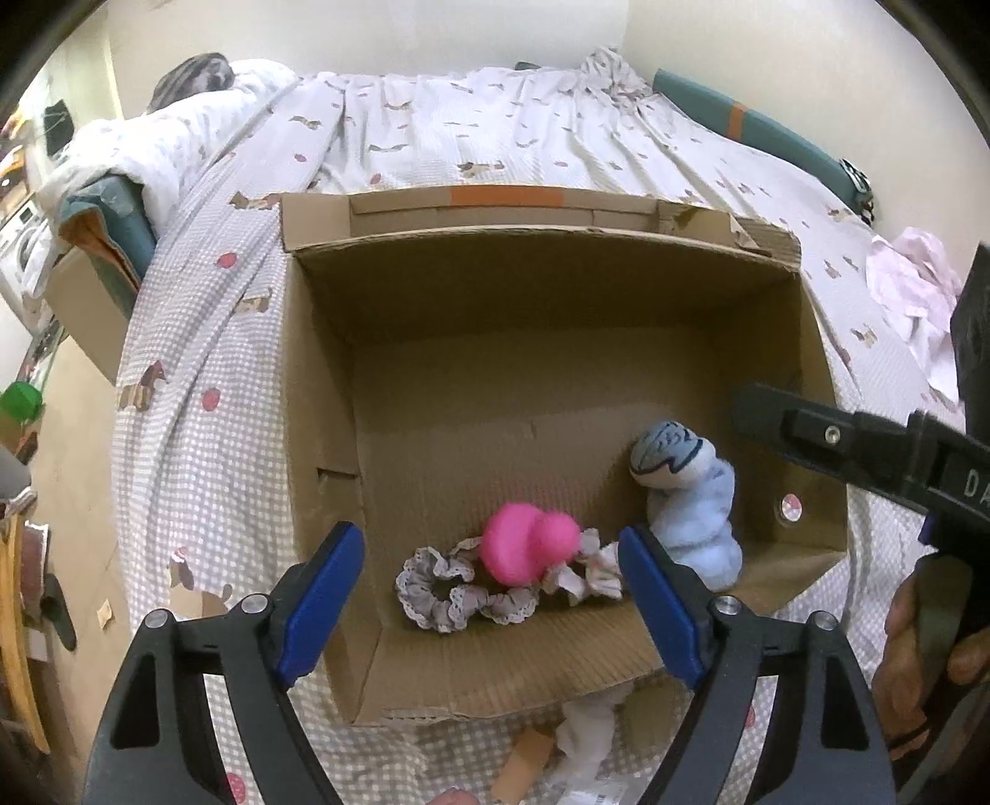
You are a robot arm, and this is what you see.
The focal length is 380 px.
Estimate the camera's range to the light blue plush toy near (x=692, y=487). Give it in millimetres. Looks like 195 millimetres.
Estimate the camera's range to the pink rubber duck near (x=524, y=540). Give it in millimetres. Looks like 200 millimetres.
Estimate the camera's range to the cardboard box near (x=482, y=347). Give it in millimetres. Looks like 245 millimetres.
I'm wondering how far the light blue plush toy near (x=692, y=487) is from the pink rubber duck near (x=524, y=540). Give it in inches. About 4.0 inches.
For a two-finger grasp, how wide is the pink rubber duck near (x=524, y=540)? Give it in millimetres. Roughly 51 millimetres.
